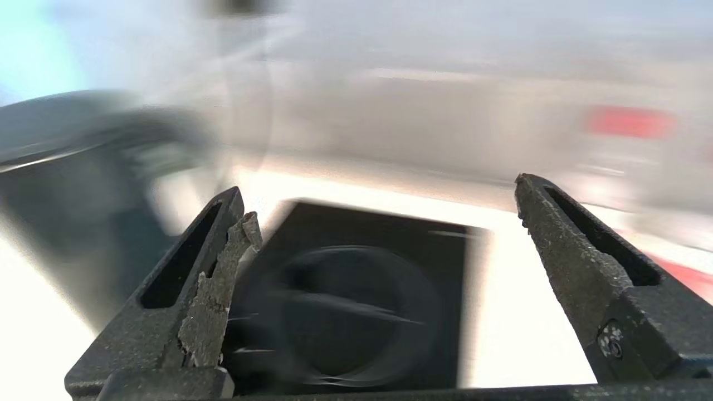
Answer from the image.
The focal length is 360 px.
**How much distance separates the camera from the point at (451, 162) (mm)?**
533

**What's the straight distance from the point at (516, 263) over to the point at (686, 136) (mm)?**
259

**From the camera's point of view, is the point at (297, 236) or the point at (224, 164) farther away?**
point at (224, 164)

